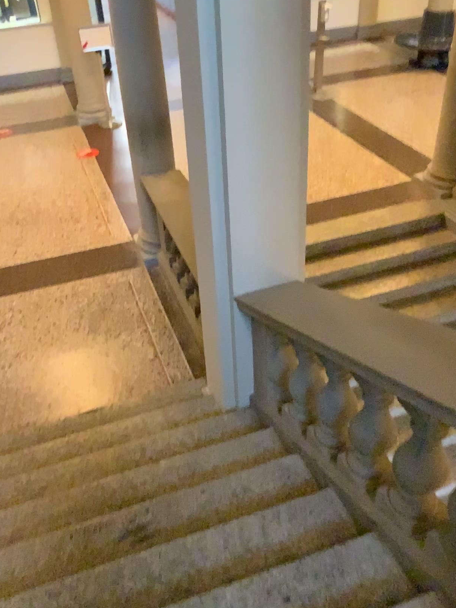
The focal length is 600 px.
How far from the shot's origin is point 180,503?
274 centimetres

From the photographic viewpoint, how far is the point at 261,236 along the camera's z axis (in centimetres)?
291

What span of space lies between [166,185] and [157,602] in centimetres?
350

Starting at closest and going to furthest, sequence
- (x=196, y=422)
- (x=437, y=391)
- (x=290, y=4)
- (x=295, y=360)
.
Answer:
(x=437, y=391) → (x=290, y=4) → (x=295, y=360) → (x=196, y=422)

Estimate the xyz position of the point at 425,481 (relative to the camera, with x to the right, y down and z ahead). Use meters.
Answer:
(0.63, 0.56, 1.88)

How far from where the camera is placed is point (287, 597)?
1978mm

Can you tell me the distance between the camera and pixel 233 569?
2.24 metres

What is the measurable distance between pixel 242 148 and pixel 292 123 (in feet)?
0.81

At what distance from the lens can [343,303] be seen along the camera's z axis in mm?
2565

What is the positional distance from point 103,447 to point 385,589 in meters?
2.00

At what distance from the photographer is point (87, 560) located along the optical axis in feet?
7.94

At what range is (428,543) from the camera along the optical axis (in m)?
1.92

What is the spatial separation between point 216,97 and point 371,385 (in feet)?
4.60

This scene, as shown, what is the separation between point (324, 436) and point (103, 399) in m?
2.09

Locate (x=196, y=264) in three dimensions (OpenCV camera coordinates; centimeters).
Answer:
(-18, -23, 348)

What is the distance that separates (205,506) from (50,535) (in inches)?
27.8

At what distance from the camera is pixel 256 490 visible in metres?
2.76

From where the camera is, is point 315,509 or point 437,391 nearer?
point 437,391

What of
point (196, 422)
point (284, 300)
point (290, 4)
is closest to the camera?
point (290, 4)

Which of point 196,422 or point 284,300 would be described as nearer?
point 284,300

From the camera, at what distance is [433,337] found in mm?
1936

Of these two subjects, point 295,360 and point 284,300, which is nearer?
point 284,300

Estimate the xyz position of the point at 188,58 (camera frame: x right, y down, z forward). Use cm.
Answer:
(-16, -100, 246)
